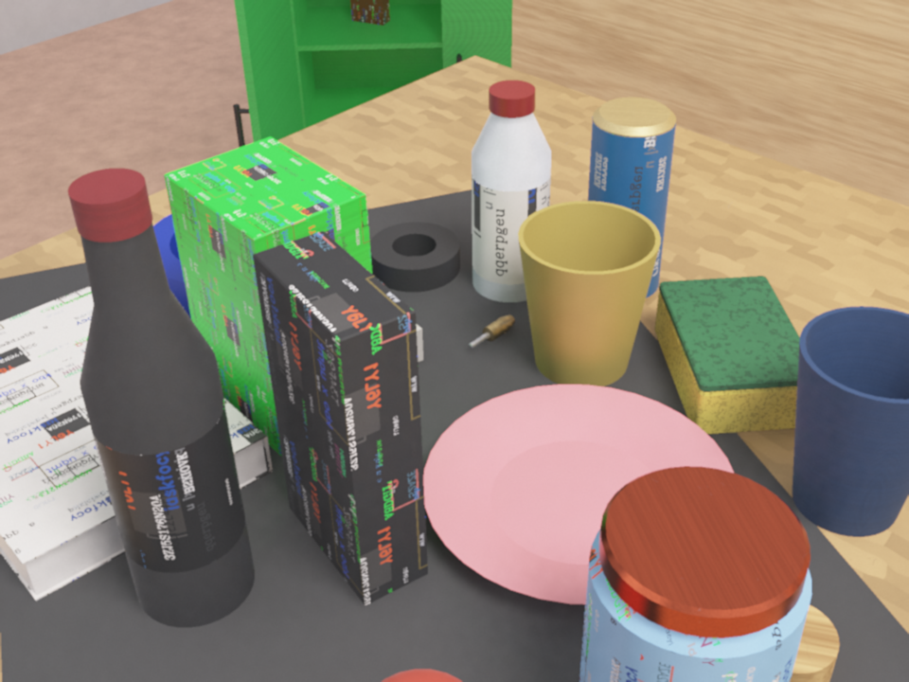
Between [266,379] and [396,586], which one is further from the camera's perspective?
[266,379]

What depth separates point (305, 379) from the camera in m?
0.522

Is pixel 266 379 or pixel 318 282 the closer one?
pixel 318 282

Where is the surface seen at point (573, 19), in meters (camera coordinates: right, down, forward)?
(0.119, -0.321, 1.123)

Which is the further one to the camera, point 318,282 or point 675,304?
point 675,304

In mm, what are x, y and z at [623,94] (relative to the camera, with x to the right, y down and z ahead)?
(169, -246, 1120)

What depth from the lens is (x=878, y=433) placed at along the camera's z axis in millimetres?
544

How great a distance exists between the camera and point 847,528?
59.4 centimetres

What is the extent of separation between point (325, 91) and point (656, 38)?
1307 millimetres

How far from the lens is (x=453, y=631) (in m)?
0.553

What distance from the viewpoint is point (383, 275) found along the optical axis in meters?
0.796

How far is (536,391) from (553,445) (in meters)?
0.038

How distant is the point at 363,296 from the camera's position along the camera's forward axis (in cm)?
49.4

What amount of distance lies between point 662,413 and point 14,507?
0.362 m

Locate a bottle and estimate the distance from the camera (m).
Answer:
(507, 188), 0.730 m

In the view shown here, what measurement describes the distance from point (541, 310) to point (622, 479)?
0.375ft

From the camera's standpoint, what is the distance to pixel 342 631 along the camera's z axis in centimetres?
55.4

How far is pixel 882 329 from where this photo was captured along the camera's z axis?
23.39 inches
